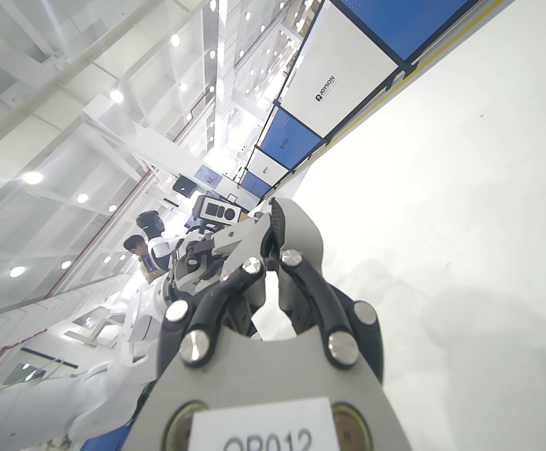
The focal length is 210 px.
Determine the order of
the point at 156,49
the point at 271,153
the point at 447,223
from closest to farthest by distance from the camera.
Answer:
the point at 447,223
the point at 271,153
the point at 156,49

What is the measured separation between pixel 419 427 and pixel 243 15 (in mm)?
9029

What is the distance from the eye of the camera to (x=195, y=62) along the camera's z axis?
5980mm

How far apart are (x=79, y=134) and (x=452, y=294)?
24.027ft

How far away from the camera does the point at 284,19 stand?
22.896 feet

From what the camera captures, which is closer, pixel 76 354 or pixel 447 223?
pixel 447 223

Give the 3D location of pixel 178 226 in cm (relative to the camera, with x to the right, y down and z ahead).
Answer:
(-368.4, 46.2, 717.8)

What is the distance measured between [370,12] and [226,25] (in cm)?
626.1

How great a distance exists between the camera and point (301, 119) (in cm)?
283.5

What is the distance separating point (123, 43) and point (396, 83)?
598.7cm

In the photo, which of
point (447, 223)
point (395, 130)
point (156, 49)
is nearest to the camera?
point (447, 223)

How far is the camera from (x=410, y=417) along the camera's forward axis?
13.0 centimetres

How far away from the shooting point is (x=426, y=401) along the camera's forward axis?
128 mm

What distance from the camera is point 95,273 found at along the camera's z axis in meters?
7.082

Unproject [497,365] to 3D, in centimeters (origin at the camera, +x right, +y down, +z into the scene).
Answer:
(12.8, 8.8, 11.0)

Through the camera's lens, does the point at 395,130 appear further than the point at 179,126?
No

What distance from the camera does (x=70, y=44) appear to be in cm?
402.2

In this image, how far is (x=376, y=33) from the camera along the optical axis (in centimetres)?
176.1

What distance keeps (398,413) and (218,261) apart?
0.201 meters

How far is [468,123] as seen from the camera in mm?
222

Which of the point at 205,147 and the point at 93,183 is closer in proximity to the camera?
the point at 93,183

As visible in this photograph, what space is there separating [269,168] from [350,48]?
253.9cm

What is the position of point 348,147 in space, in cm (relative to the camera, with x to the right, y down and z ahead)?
(19.6, -18.2, 52.1)
